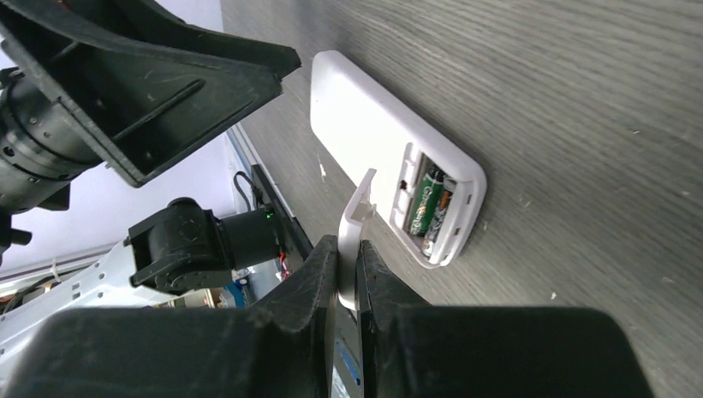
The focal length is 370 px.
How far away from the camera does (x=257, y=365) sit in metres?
0.03

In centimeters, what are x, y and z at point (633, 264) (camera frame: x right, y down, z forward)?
(7.7, 1.8, 9.9)

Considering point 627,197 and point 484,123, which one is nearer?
point 627,197

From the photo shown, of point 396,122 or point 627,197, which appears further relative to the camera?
point 396,122

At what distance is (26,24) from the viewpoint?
0.15 metres

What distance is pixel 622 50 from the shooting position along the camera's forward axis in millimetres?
89

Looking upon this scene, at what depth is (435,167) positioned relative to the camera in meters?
0.15

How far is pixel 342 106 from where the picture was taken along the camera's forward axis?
193 millimetres

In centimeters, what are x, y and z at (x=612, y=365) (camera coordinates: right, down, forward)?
(2.2, 1.4, 3.1)

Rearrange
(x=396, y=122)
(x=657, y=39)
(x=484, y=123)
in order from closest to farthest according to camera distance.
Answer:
(x=657, y=39) → (x=484, y=123) → (x=396, y=122)

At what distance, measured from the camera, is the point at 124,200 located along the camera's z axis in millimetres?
657

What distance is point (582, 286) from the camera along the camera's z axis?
11.5cm

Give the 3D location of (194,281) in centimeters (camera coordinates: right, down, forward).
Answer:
(-15.6, 8.2, 36.8)

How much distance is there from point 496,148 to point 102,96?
0.571 ft

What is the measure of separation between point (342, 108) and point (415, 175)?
6.2 centimetres

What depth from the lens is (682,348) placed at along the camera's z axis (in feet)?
0.31

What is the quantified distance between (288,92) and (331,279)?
0.25 metres

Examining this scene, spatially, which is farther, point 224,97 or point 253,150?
point 253,150

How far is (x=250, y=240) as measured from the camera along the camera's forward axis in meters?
0.41

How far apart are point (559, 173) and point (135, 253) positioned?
379 millimetres

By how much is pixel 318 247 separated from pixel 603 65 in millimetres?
96

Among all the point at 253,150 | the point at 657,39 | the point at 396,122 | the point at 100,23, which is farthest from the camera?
the point at 253,150
